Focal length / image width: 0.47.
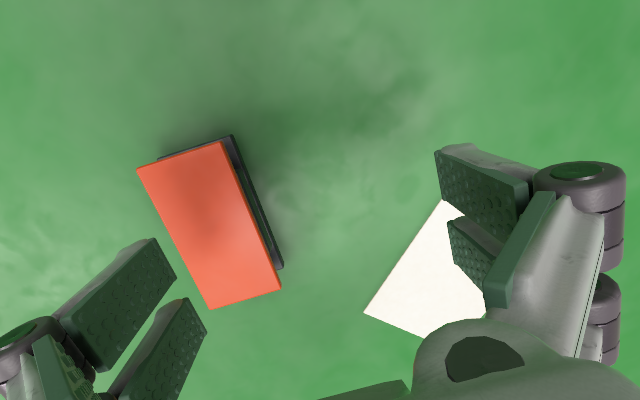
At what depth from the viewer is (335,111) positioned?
195mm

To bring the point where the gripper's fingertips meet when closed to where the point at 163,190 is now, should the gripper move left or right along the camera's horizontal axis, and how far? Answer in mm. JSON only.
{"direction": "left", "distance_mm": 83}

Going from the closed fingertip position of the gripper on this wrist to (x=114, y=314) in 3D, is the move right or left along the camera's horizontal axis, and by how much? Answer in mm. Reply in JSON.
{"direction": "left", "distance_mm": 58}

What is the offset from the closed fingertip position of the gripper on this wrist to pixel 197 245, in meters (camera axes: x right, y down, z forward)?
(-0.069, 0.007, 0.058)

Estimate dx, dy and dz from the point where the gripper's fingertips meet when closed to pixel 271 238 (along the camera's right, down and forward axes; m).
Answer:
(-0.030, 0.006, 0.087)

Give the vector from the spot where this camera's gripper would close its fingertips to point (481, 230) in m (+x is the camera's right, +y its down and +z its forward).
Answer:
(0.062, -0.010, -0.016)

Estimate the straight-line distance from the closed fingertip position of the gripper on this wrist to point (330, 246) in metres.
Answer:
0.10

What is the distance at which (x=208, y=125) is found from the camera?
0.20 meters

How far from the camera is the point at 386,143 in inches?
7.99

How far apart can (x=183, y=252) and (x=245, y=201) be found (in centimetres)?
5.0

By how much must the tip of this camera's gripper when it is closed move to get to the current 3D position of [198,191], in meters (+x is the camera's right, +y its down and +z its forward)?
(-0.064, -0.025, 0.047)

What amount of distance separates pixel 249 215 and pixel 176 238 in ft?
0.15

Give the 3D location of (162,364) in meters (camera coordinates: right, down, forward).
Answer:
(-0.054, 0.056, 0.106)

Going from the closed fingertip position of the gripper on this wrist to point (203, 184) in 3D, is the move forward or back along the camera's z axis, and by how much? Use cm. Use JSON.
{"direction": "forward", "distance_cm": 4.6}

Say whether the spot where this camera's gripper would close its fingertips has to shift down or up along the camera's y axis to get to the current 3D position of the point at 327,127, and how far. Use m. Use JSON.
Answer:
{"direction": "up", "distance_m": 0.067}

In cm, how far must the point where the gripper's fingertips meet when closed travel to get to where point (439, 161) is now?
6.0

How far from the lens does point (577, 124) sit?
204 mm

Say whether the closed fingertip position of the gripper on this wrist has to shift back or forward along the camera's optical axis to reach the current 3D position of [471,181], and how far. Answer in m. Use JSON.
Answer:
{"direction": "back", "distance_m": 0.036}

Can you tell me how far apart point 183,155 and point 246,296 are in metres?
0.10

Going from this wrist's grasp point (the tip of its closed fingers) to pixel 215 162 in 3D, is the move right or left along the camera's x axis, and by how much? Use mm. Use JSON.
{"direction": "left", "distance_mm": 53}
